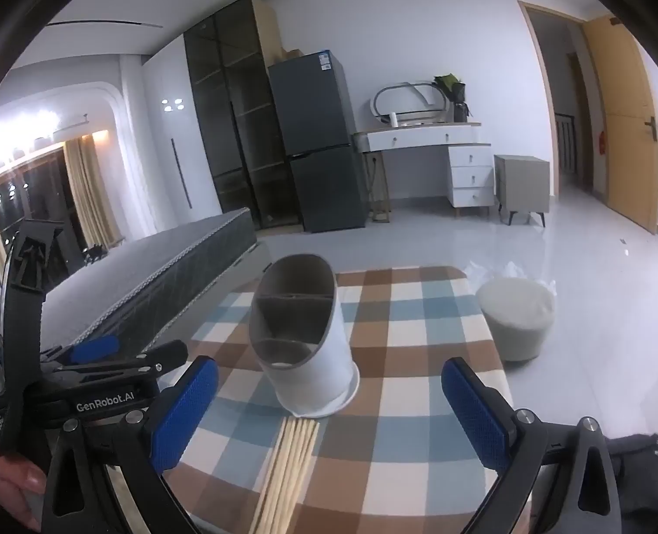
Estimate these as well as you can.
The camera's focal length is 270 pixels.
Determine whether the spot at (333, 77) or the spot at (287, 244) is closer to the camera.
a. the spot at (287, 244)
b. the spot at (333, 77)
b
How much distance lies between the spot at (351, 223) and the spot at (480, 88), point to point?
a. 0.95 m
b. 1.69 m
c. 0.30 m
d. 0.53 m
b
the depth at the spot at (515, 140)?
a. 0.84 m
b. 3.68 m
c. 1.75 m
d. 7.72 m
c
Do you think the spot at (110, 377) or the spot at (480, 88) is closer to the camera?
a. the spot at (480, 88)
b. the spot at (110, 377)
b
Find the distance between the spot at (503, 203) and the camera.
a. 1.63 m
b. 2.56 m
a
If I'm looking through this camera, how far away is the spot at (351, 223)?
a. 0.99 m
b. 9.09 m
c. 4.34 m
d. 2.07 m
d
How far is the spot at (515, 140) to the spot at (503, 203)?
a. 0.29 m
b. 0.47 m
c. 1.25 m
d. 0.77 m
d
